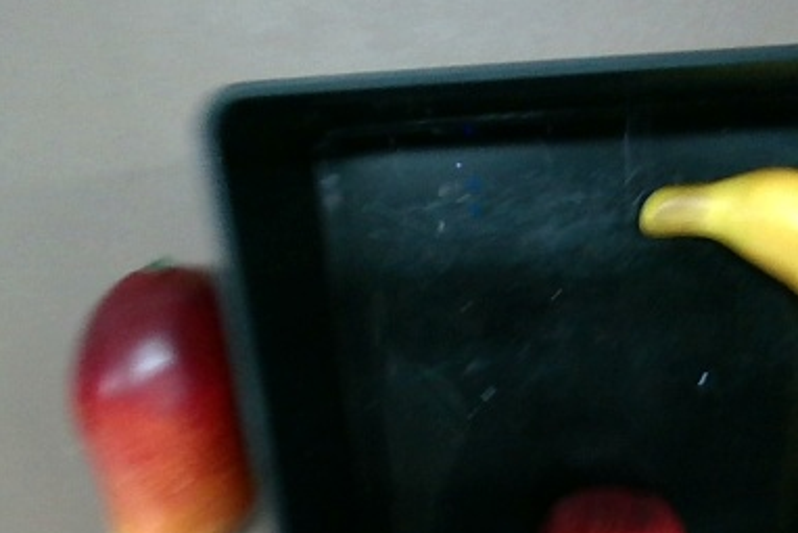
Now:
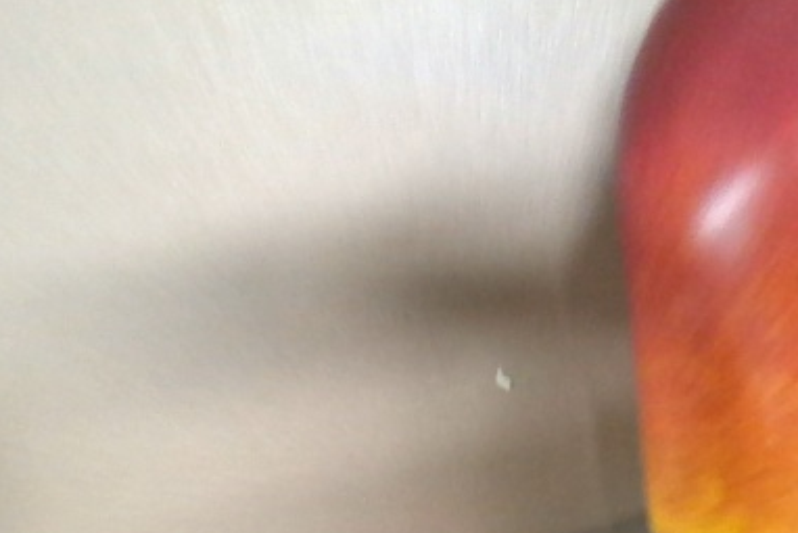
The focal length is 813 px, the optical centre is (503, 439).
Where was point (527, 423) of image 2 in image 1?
[91, 473]
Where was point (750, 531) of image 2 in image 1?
out of view
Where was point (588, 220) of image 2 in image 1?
hidden
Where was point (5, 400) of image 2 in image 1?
out of view
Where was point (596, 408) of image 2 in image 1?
hidden
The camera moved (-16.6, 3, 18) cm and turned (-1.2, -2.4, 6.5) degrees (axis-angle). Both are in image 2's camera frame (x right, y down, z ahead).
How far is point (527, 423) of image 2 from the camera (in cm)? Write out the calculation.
In image 1: (91, 473)
Lens distortion: small
With the camera's turn undone = (91, 473) rotated by (1.2, 2.4, -6.5) degrees = (139, 499)
Disparity in x = 139 − 527 = -388 px
Pixels from centre = 139 − 503 = -364 px
Depth = (focal length × move right − pixels from centre × move ahead) ÷ disparity = (813 × (-16.6) − (-364) × 18) ÷ (-388) = (-13495.8 − (-6552)) ÷ (-388) = -6943.8 ÷ (-388) = 17.9 cm
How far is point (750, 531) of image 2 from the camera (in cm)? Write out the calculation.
In image 1: out of view, so can't triangulate
Depth by eye ≈ 13.4 cm
